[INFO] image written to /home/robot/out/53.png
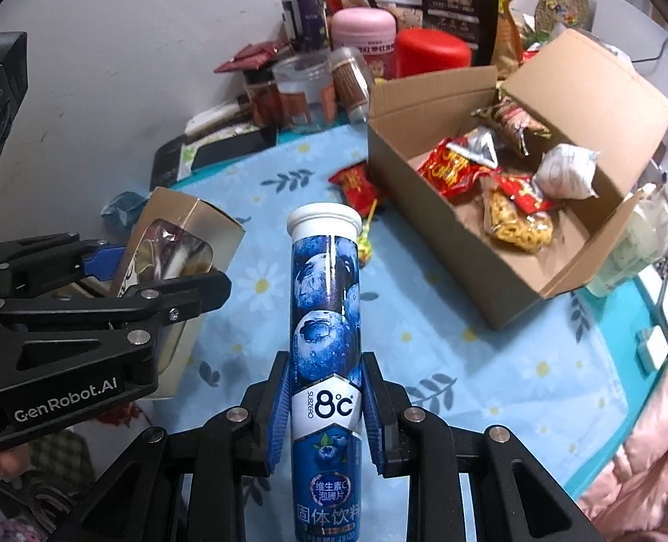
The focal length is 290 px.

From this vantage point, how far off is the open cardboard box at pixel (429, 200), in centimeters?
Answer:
23.0 cm
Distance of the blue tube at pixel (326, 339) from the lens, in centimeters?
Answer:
9.4 cm
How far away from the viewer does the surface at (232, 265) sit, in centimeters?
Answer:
29.3 cm
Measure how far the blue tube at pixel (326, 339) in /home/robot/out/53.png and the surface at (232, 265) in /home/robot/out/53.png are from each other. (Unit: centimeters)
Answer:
22.8 cm
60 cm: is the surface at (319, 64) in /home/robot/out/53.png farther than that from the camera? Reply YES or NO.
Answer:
NO
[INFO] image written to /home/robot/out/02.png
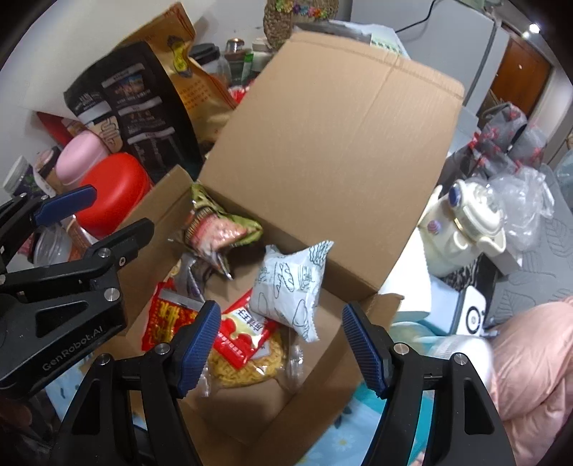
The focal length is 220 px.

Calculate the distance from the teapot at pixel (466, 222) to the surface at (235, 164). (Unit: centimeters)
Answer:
26.3 cm
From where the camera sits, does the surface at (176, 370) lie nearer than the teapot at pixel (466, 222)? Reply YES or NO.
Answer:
YES
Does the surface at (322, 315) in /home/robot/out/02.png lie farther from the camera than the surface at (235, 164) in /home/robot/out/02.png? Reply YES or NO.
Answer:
YES
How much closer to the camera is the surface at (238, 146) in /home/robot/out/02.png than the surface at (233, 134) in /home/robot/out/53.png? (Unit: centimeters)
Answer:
20.0 cm
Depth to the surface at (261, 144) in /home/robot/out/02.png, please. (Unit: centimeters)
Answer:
20.9 cm
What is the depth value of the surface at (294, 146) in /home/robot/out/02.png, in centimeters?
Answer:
19.8 cm
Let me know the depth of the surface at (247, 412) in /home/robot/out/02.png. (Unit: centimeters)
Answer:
20.6 cm
